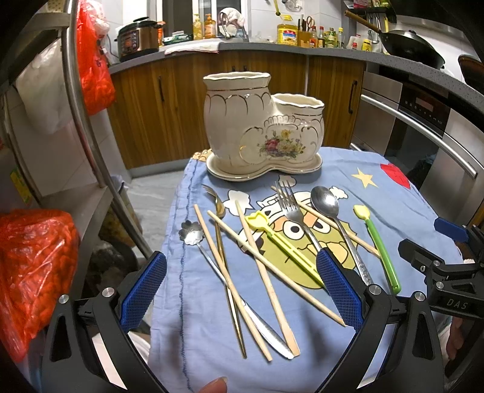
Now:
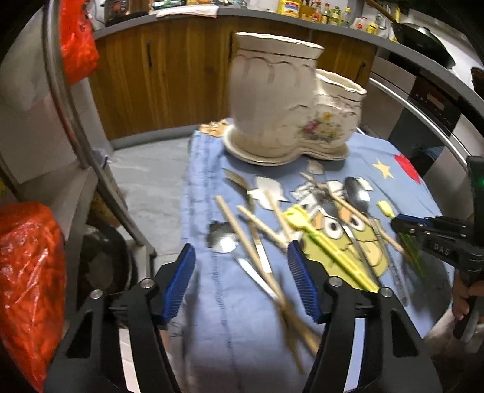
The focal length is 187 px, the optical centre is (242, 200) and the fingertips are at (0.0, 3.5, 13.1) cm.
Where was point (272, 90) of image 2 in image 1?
[229, 119]
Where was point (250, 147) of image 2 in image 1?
[224, 167]
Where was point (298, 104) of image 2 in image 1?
[252, 127]
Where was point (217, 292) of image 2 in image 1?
[181, 272]
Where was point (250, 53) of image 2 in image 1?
[212, 92]
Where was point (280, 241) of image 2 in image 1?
[239, 239]
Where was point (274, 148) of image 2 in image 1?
[243, 166]
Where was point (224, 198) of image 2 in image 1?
[199, 206]
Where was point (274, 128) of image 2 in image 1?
[237, 149]
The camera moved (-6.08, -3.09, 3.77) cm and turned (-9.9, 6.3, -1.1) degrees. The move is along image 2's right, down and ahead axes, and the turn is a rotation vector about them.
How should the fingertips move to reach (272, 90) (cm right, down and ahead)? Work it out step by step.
Same point in image 1: (229, 119)
Lens distortion: too large to triangulate
Estimated depth ≈ 14.0 cm
Right of the camera ≈ 2.6 cm
Down from the camera ≈ -9.5 cm
From the fingertips = (right, down, depth) − fingertips = (2.6, -9.5, 14.0) − (0.0, 3.5, 13.1) = (2.6, -13.0, 0.9) cm
Is that point where the fingertips would close? no
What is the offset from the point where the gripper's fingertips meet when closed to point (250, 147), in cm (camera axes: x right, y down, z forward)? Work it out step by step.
Same point in image 1: (224, 167)
Lens distortion: small
Corrected for the turn = (224, 167) rotated by (9.9, -6.3, 1.1) degrees = (203, 131)
Shift in x = 203 − 250 = -47 px
Pixels from centre = 203 − 242 = -39 px
Depth = (focal length × move right − pixels from centre × move ahead) ÷ shift = (187 × (-6.08) − (-39) × 3.77) ÷ (-47) = (-1136.96 − (-147.03)) ÷ (-47) = -989.93 ÷ (-47) = 21.1 cm
Right of the camera = (x − centre x) × depth ÷ focal length = (250 − 242) × 21.1 ÷ 187 = 0.9 cm
Down from the camera = (y − centre y) × depth ÷ focal length = (147 − 200) × 21.1 ÷ 187 = -6.0 cm
From the fingertips = (right, down, depth) − fingertips = (0.9, -6.0, 21.1) − (0.0, 3.5, 13.1) = (0.9, -9.5, 8.0) cm
Is that point where the fingertips would close? no
